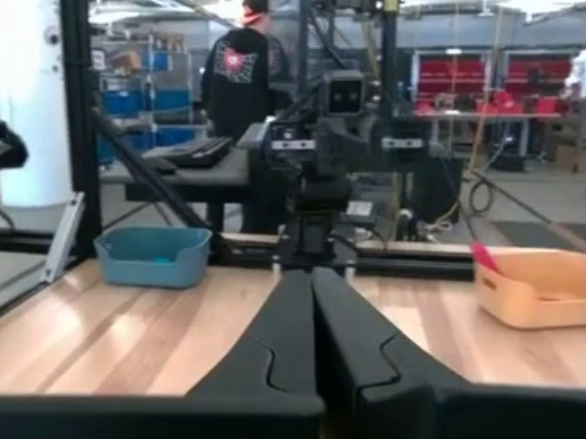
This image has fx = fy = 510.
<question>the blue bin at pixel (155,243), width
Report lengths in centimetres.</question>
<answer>14.8</answer>
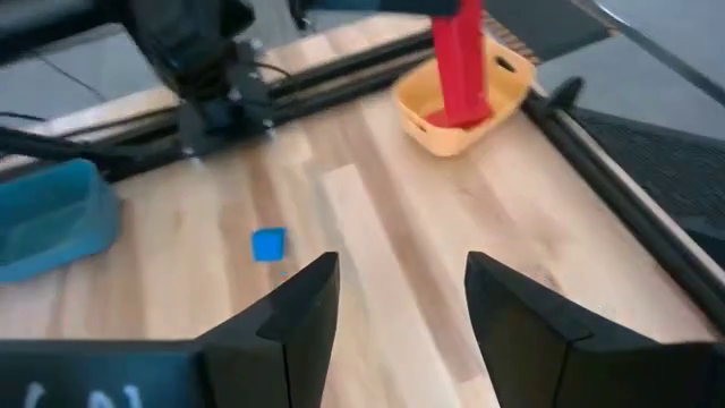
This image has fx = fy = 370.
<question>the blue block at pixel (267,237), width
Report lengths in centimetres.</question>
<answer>3.3</answer>
